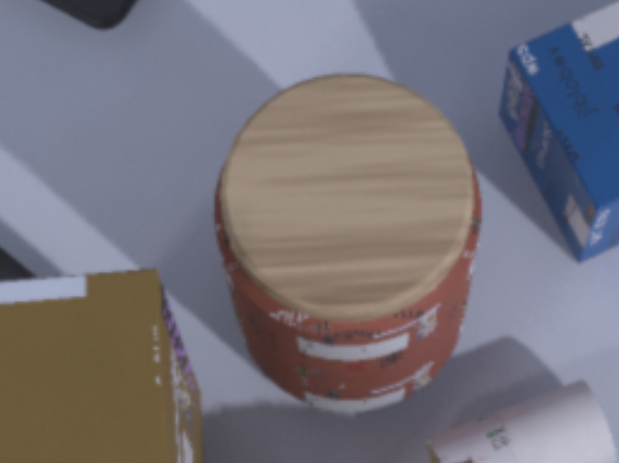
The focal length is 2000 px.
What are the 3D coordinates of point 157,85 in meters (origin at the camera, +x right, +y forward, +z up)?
(-0.059, 0.785, 0.057)

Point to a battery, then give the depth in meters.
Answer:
(521,452), 0.704 meters

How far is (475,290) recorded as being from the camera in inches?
29.78

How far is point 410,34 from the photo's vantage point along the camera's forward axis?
788mm

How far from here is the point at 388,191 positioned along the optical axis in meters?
0.628

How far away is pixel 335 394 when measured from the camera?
71.1 centimetres

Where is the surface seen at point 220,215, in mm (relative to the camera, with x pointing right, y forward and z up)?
(-29, 645, 5)

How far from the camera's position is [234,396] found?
2.450 feet

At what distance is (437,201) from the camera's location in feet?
2.054

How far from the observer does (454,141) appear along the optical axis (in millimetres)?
632

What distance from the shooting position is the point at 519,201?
0.766m
